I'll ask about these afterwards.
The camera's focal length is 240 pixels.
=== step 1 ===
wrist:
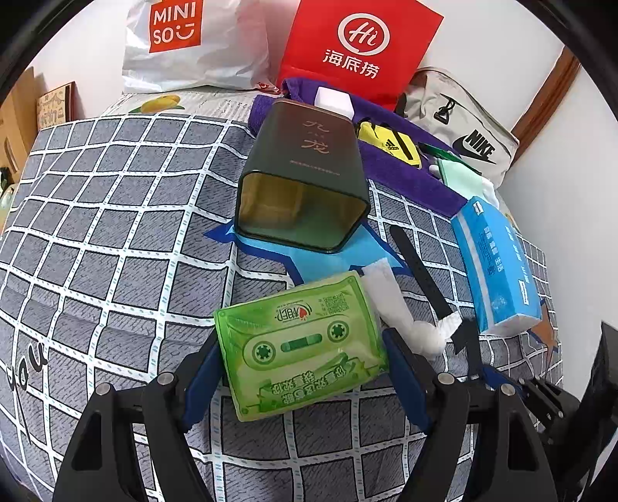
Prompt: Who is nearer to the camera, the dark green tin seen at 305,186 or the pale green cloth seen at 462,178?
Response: dark green tin

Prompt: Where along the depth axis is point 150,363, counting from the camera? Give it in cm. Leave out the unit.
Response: 10.1

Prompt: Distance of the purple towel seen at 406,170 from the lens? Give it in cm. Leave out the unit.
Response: 22.8

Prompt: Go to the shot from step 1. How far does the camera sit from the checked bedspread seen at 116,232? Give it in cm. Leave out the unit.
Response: 13.3

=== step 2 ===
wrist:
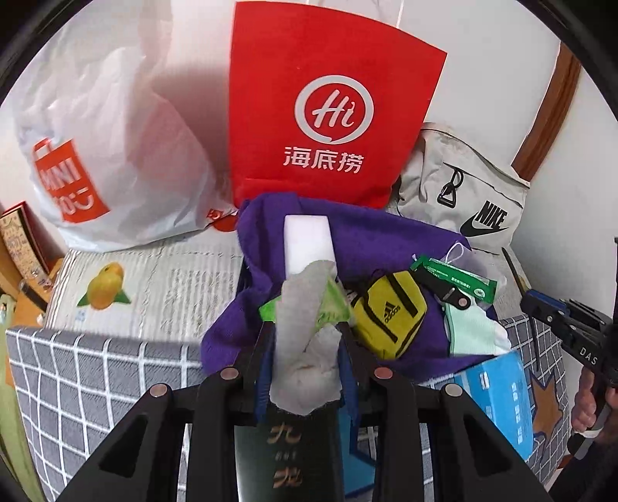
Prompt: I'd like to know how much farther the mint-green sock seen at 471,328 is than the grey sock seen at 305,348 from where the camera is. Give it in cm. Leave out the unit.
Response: 10.3

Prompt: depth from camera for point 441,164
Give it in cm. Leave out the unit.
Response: 29.3

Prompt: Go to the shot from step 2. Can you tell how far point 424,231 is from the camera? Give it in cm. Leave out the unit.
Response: 32.1

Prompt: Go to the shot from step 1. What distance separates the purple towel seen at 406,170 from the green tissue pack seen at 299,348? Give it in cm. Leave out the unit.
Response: 22.4

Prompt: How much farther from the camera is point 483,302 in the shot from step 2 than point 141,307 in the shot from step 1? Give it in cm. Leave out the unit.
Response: 11.9

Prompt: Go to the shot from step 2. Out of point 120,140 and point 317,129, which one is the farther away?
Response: point 317,129

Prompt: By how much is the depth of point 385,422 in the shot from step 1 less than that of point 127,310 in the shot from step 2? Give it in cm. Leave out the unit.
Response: 7.7

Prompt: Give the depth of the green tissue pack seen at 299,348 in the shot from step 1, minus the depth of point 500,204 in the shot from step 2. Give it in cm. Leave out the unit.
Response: -21.2

